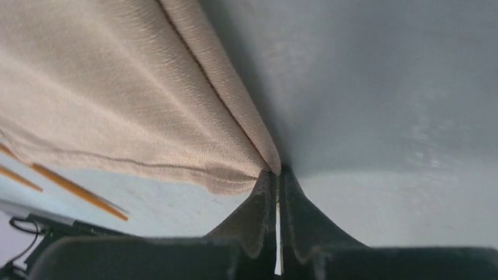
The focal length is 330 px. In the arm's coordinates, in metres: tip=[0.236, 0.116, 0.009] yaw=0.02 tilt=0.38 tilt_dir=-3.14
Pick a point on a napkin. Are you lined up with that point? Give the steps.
Napkin: pixel (84, 67)
Going straight down, the gripper lands at: (280, 171)
Error right in the picture ≈ -0.084 m
Error up in the picture ≈ 0.040 m
Picture right, in the arm's axes = (cos(yaw), sin(yaw)) = (cos(0.02), sin(0.02)) = (1.000, 0.020)
Picture up, in the arm's axes = (-sin(yaw), cos(yaw)) = (-0.020, 1.000)
Move = error right · picture right + error up · picture up = -0.084 · (1.000, 0.020) + 0.040 · (-0.020, 1.000) = (-0.085, 0.038) m
Target = tip + move = (0.236, 0.116) + (-0.085, 0.038) = (0.151, 0.154) m
Distance to move = √((-0.085)² + 0.038²) = 0.093 m
Lined up (within 0.02 m)? 0.093 ≥ 0.02, so no
